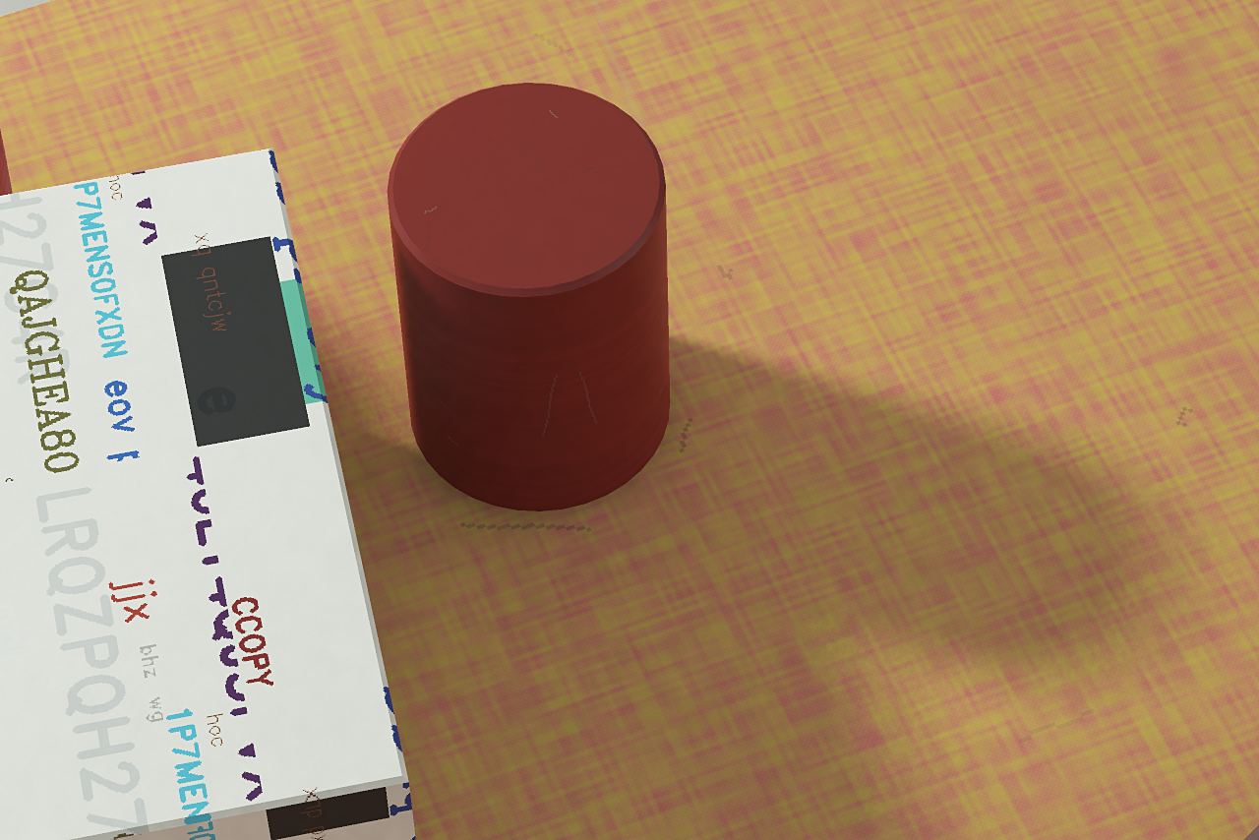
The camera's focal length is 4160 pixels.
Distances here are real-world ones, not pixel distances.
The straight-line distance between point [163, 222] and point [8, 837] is 11.4 centimetres.
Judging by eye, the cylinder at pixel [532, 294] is 66.4 centimetres from the camera.
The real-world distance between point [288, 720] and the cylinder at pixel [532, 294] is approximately 9.4 centimetres.
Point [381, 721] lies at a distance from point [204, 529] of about 4.4 centimetres.
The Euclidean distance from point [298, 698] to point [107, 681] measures 2.8 centimetres.
